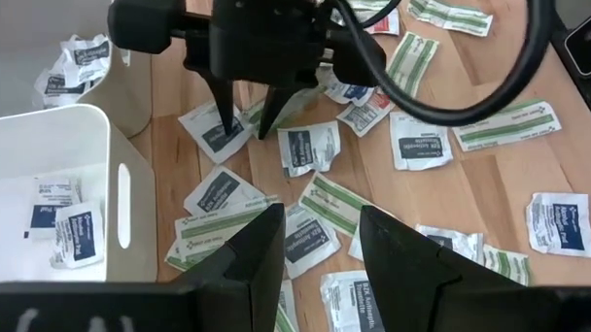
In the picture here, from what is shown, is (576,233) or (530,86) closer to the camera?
(576,233)

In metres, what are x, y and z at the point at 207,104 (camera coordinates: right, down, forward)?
(-0.084, -0.059, 0.301)

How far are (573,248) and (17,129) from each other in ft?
1.392

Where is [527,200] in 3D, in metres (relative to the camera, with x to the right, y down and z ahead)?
(0.193, 0.029, 0.257)

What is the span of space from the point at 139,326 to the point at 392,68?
314mm

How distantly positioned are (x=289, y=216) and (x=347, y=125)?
0.326 feet

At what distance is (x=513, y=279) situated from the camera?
235 millimetres

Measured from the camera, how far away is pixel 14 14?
0.951 feet

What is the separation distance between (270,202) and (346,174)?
69mm

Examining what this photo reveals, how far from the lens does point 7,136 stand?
8.88 inches

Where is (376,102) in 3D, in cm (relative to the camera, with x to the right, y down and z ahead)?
(7.5, -5.9, 29.3)

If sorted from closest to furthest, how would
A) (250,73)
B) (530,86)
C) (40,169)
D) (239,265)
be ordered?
(239,265), (250,73), (40,169), (530,86)

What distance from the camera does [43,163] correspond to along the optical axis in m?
0.266

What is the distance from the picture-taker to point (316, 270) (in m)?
0.245

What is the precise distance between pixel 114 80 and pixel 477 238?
30.5 cm

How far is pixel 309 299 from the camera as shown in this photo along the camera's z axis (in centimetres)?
23.8

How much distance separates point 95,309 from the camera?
3.4 cm

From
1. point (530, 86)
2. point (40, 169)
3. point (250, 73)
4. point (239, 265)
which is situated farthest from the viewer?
point (530, 86)

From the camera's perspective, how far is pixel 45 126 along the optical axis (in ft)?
0.734

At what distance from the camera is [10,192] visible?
274 mm

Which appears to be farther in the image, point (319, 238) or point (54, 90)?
point (54, 90)

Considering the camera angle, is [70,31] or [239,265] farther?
[70,31]

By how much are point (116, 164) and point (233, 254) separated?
17.3 centimetres
